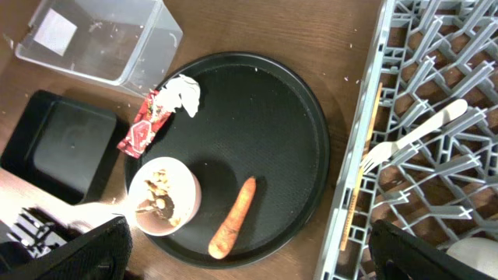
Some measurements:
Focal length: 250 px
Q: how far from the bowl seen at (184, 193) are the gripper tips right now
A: 32.7 cm
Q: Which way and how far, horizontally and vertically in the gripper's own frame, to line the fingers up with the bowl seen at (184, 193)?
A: left 10.1 cm, down 17.4 cm
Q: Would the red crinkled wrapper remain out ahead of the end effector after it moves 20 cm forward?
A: yep
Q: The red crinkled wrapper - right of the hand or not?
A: nope
